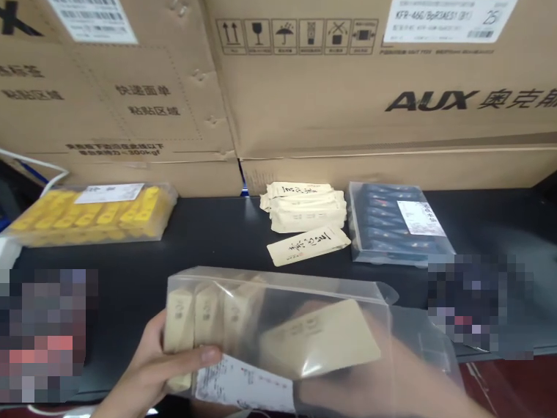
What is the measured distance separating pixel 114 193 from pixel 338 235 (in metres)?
0.424

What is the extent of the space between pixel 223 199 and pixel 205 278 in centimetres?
30.5

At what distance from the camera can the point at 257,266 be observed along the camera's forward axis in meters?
0.384

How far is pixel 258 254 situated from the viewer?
400mm

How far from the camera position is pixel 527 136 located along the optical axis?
38.7 centimetres

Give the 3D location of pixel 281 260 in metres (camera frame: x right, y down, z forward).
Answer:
(0.006, 0.112, 0.385)

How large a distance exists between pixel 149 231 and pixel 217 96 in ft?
1.009

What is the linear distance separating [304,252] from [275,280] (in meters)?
0.130

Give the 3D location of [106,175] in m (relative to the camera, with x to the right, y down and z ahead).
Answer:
(-0.320, -0.085, 0.462)

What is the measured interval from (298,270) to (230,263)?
0.368ft

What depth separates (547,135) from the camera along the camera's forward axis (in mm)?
386

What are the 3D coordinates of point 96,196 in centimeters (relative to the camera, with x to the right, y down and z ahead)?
(-32.9, -3.1, 45.2)

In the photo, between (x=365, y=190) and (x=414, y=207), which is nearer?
(x=414, y=207)

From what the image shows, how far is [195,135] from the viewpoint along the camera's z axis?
380 millimetres

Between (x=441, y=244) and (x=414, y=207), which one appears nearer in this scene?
(x=441, y=244)

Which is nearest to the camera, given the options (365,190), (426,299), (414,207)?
(426,299)

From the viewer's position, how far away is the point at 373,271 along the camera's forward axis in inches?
14.12

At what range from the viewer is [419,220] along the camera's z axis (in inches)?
14.96

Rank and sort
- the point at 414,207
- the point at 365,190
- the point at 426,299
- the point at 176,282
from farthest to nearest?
the point at 365,190 > the point at 414,207 > the point at 426,299 > the point at 176,282

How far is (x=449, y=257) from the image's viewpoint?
34.3cm

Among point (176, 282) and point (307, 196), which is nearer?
point (176, 282)

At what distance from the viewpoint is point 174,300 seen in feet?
0.799

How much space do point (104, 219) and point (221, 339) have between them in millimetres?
327
